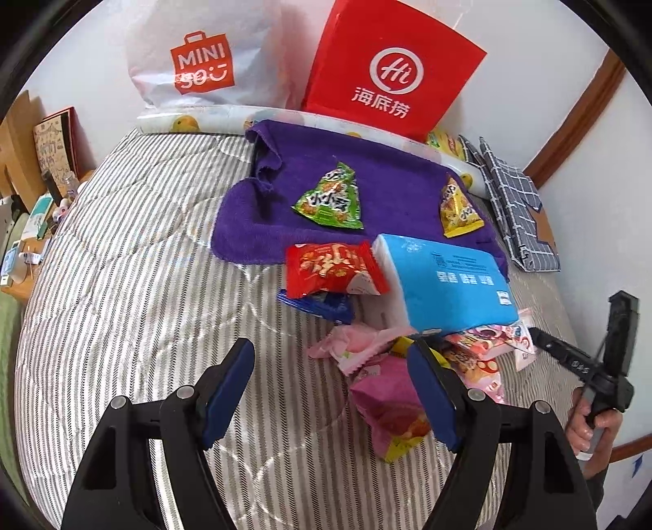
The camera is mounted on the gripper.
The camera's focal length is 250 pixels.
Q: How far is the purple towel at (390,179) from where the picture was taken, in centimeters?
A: 34.9 centimeters.
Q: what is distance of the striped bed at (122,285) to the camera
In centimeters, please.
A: 15.7 centimeters.
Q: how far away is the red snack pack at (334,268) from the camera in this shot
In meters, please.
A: 0.172 meters.
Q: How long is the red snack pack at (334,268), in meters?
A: 0.070 meters.
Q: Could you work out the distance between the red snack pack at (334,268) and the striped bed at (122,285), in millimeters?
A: 180 millimeters.
